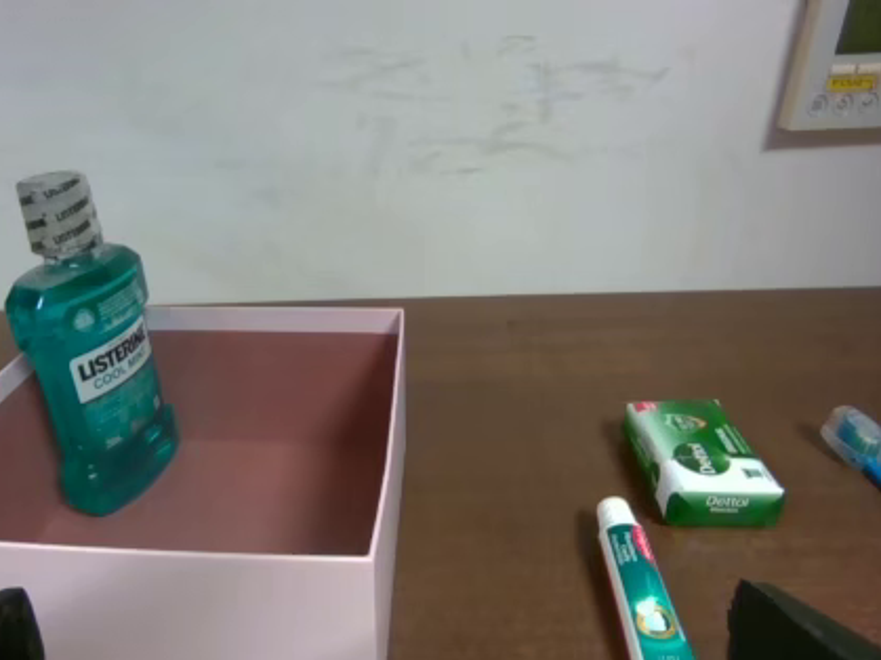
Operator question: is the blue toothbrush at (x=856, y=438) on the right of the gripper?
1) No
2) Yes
2

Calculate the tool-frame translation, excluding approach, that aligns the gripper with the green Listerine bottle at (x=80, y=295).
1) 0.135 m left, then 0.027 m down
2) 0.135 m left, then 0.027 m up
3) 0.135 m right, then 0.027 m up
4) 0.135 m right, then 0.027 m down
1

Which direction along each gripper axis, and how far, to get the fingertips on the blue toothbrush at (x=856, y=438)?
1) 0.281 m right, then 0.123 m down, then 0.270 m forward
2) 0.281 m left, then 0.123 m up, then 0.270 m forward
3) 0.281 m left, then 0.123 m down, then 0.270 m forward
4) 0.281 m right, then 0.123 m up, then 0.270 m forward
1

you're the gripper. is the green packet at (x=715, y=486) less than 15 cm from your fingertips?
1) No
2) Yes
1

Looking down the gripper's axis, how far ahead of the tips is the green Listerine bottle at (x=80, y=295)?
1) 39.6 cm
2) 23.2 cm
2

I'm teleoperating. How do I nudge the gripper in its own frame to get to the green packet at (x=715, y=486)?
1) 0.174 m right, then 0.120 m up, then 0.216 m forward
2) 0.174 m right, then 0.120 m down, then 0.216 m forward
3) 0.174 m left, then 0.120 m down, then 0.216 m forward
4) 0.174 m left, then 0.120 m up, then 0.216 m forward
2

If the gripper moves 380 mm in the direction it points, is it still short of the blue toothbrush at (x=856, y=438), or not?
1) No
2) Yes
1

